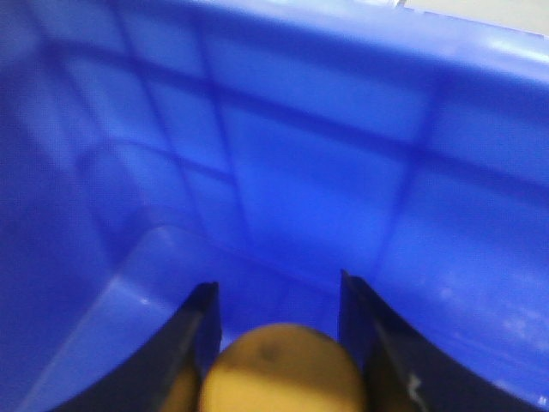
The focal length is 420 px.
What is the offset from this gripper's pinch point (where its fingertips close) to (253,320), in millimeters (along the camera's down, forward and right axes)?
(32, 102, -12)

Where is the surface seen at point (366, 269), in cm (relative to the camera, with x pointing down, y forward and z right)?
(3.2, 18.2, 4.1)

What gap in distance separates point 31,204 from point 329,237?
0.390 feet

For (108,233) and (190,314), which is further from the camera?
(108,233)

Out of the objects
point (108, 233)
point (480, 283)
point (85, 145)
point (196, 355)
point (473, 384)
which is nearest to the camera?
point (473, 384)

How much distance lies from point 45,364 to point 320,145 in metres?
0.17

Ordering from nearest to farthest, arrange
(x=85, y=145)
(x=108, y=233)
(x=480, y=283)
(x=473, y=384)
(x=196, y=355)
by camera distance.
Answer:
(x=473, y=384), (x=196, y=355), (x=480, y=283), (x=85, y=145), (x=108, y=233)

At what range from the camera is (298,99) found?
0.392ft

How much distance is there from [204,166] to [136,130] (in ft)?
0.10

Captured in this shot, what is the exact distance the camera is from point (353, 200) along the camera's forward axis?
0.15 meters

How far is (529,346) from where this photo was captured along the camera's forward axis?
17.2 cm

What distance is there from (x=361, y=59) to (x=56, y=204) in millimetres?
141

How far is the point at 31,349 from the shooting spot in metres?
0.19

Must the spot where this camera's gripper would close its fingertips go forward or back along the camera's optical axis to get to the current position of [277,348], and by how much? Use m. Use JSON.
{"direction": "back", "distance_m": 0.020}

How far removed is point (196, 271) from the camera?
23.4 centimetres

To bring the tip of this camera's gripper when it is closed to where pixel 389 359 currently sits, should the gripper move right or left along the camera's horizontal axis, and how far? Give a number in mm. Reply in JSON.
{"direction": "right", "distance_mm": 18}

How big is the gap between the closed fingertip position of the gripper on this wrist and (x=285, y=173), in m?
0.05

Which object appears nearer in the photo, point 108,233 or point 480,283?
point 480,283

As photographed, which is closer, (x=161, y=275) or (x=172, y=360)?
(x=172, y=360)

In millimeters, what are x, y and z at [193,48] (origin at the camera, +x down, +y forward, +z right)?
(-43, 122, -23)

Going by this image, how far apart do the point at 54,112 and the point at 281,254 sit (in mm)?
116

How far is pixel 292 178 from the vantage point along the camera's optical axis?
15.2cm

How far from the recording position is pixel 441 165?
0.378ft

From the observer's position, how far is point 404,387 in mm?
67

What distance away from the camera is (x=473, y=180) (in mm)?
115

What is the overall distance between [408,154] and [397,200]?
2.2cm

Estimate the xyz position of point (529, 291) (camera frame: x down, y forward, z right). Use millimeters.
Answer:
(32, 143, 87)
